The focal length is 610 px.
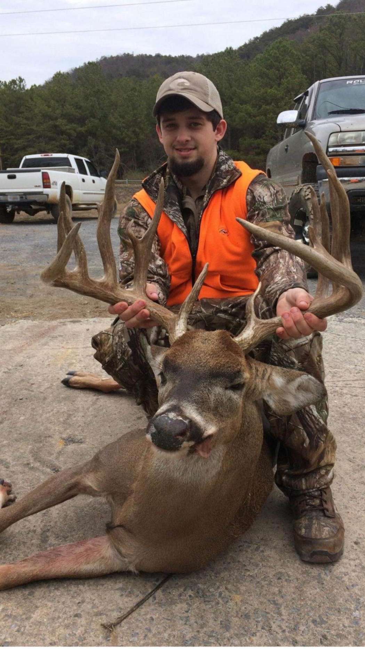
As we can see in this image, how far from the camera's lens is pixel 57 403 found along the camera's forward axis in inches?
172

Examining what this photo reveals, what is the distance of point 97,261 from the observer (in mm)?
10336

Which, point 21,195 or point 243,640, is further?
point 21,195

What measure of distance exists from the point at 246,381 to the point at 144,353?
97cm

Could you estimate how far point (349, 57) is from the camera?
55281 mm

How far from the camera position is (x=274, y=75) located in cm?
4653

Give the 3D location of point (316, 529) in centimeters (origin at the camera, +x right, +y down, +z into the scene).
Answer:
(61, 94, 280)

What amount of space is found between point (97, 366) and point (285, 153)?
20.2 ft

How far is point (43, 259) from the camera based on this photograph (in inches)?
428

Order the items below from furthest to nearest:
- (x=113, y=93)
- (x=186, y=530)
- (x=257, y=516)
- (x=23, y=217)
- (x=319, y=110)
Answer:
(x=113, y=93), (x=23, y=217), (x=319, y=110), (x=257, y=516), (x=186, y=530)

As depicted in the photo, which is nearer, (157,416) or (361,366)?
(157,416)

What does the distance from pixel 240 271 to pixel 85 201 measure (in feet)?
50.8

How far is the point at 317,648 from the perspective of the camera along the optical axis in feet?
7.41

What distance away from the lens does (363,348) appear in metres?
5.45

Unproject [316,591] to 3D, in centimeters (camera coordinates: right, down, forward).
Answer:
(56, 111, 255)

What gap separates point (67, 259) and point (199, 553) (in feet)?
4.62

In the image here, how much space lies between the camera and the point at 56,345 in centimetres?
557

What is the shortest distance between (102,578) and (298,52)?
191 ft

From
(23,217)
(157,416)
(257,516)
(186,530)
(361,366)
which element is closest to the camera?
(157,416)

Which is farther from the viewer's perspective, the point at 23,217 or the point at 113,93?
the point at 113,93

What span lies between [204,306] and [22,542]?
5.47 feet

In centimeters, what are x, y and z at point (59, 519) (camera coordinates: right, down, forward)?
(-61, 97, 304)

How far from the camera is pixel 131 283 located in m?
3.47
